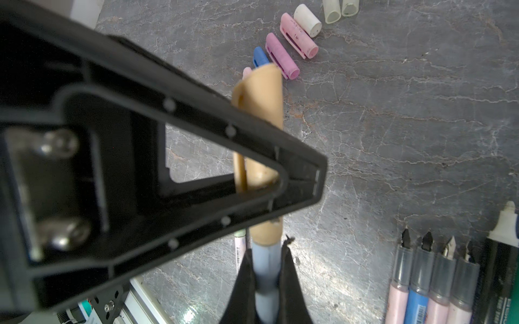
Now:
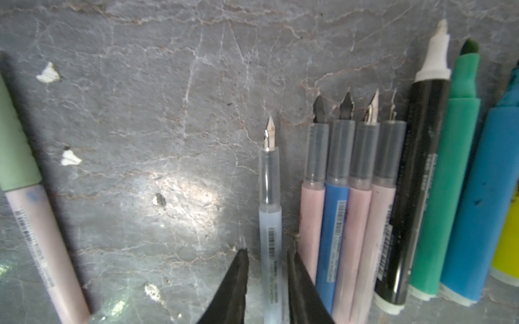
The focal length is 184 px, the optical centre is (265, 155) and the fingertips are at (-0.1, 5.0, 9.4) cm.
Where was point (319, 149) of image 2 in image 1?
[405, 264]
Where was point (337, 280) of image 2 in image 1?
out of view
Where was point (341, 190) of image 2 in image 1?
[422, 298]
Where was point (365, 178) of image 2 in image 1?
[443, 296]
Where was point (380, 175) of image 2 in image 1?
[456, 297]
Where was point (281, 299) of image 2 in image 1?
out of view
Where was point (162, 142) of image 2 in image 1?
[304, 229]
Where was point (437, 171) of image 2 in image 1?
[510, 312]
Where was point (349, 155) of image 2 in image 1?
[429, 275]
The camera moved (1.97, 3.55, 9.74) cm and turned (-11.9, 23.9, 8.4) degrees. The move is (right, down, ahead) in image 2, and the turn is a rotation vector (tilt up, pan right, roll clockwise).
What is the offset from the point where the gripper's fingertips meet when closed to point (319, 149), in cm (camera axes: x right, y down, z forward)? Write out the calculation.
Same point in image 1: (405, 264)
Lens distortion: small, but non-square pixels can throw off triangulation
Estimated depth ≈ 9.0 cm
Right of the camera = (x - centre x) · depth / focal length = (319 - 265) · 9.0 / 184 = 2.6 cm
Down from the camera = (y - centre y) · depth / focal length = (149 - 155) · 9.0 / 184 = -0.3 cm
Offset = (right, down, depth) - fingertips = (2.6, -0.3, 9.0) - (-0.1, 5.0, 9.4) = (2.7, -5.3, -0.4) cm
Would the fingertips close on that exact spot? no
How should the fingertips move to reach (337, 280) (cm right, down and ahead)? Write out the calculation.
Same point in image 1: out of view, so can't triangulate
Estimated depth ≈ 9.9 cm
Right of the camera ≈ 3.8 cm
Down from the camera ≈ 6.3 cm
Offset = (right, down, depth) - fingertips = (3.8, 6.3, 9.9) - (-0.1, 5.0, 9.4) = (3.9, 1.3, 0.5) cm
Would the fingertips close on that exact spot? maybe
